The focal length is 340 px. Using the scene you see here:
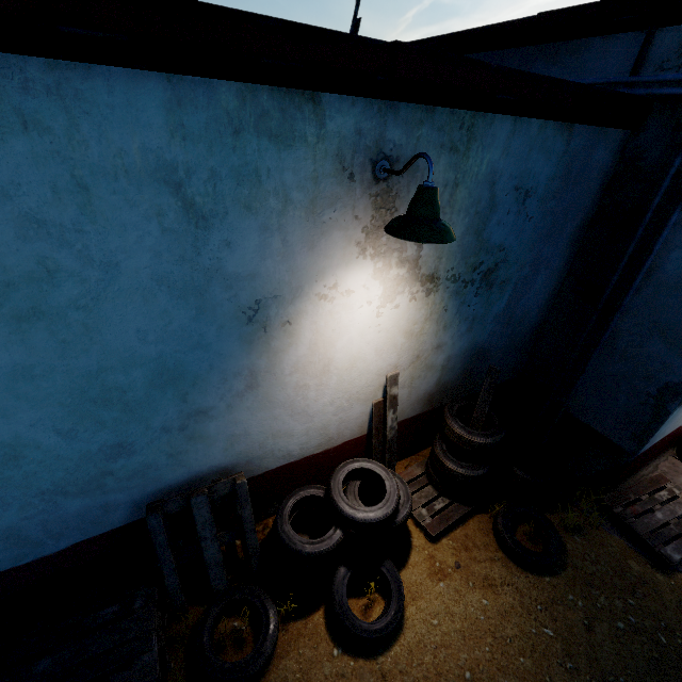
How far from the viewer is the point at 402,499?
11.2 feet

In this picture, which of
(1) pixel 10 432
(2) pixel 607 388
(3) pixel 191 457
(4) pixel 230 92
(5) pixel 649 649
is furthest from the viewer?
(2) pixel 607 388

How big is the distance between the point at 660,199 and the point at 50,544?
616cm

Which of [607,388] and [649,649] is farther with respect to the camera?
[607,388]

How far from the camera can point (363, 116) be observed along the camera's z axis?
2141 mm

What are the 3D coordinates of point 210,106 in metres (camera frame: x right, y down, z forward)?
(-0.67, -1.21, 1.75)

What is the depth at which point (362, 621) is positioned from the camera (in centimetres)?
296

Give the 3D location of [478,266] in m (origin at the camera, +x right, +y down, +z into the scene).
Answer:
(1.38, -0.74, 3.41)

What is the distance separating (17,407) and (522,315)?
15.9 ft

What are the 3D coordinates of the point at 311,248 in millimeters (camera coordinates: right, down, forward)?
(-209, -658, 2436)

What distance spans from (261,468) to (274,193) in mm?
2562

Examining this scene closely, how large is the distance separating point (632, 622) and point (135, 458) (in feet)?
15.7

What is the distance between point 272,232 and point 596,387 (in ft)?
14.3

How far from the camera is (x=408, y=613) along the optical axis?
10.6ft

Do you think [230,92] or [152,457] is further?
[152,457]

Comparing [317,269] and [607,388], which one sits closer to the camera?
[317,269]

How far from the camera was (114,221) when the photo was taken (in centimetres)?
181

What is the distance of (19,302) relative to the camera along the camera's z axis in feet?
5.88

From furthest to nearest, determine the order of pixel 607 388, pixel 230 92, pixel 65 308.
pixel 607 388 > pixel 65 308 > pixel 230 92

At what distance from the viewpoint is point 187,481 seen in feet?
9.87

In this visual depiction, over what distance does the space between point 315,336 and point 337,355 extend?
1.11 feet

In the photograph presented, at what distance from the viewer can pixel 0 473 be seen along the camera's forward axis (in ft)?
7.22

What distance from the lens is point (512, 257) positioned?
141 inches
